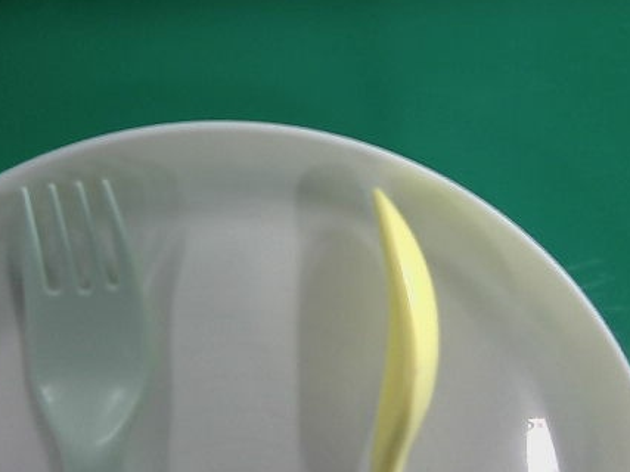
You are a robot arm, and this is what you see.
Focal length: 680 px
**Camera distance of point column 338, row 432, in metres? Answer in a sentence.**
The range from the camera to point column 338, row 432 is 0.158 m.

**Give the depth of point column 248, row 397 relative to the camera. Use metres. Answer in a sentence.**
In this image, the depth of point column 248, row 397 is roughly 0.157 m.

**How far off is point column 207, row 86 from point column 115, row 267, in metres? Answer in a sentence.**
From point column 115, row 267 to point column 207, row 86 it is 0.046 m.

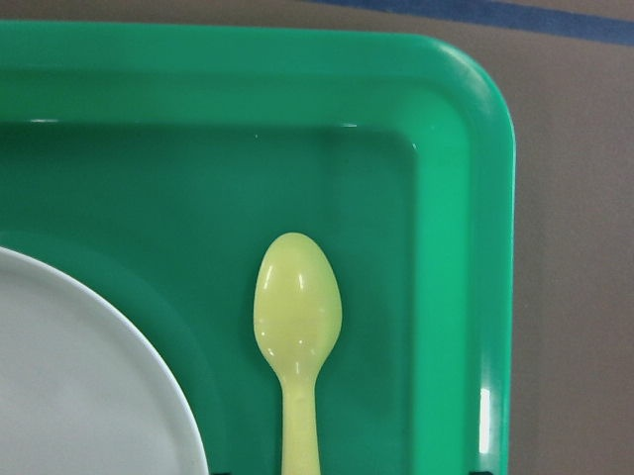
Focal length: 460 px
**Camera distance of point column 27, row 189, in metres? Answer in a sentence.**
The range from the camera to point column 27, row 189 is 0.168 m.

**Give the depth of point column 407, row 374 relative to the camera. Use metres. Answer in a sentence.**
In this image, the depth of point column 407, row 374 is roughly 0.181 m.

**How far off is point column 27, row 189 from point column 619, row 97, in metres? Answer in a sentence.**
From point column 619, row 97 to point column 27, row 189 it is 0.234 m.

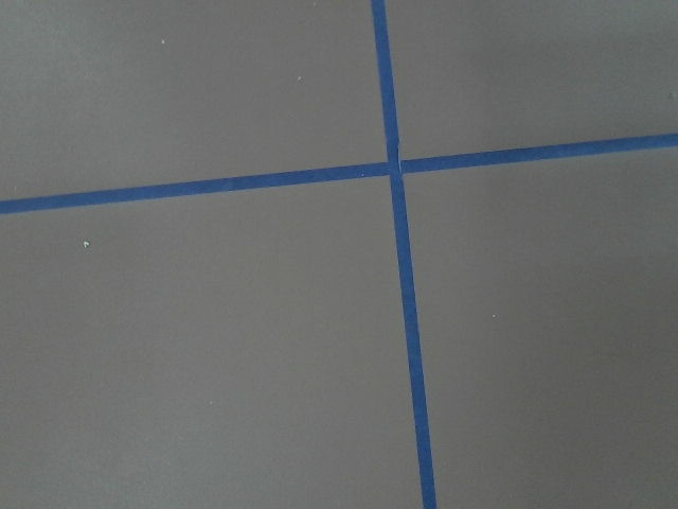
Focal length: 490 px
**Camera distance of point column 30, row 335, in metres? Answer in a sentence.**
The range from the camera to point column 30, row 335 is 0.376 m.

**Give the depth of point column 533, row 211 relative to the camera. Use metres. Answer in a sentence.**
In this image, the depth of point column 533, row 211 is roughly 0.366 m.

**How far off is point column 4, row 396 from point column 471, row 262, in metres? Answer in a sentence.**
From point column 471, row 262 to point column 4, row 396 it is 0.371 m.

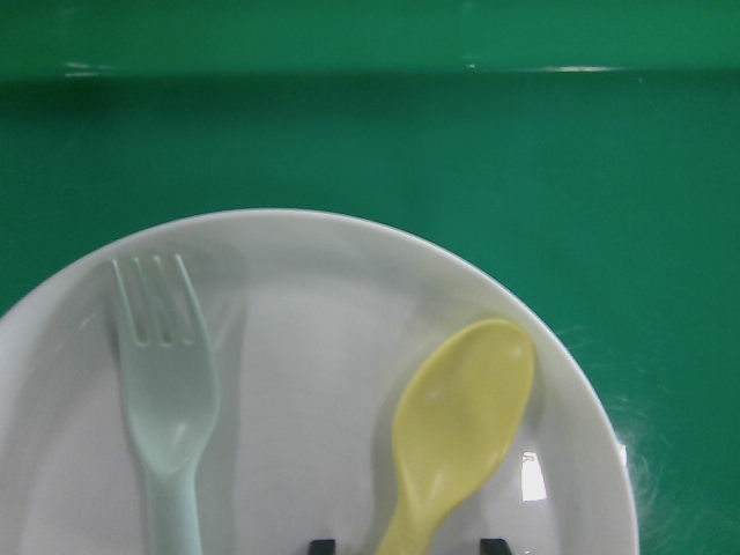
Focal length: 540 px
**Camera distance of point column 365, row 491, in metres? Answer in a sentence.**
The range from the camera to point column 365, row 491 is 0.151 m.

**Give the depth of point column 124, row 517 relative to the camera. Use metres. Answer in a sentence.**
In this image, the depth of point column 124, row 517 is roughly 0.146 m.

**How far off is point column 431, row 526 from point column 629, row 446, in metres? Answer in a sentence.**
From point column 629, row 446 to point column 431, row 526 it is 0.065 m.

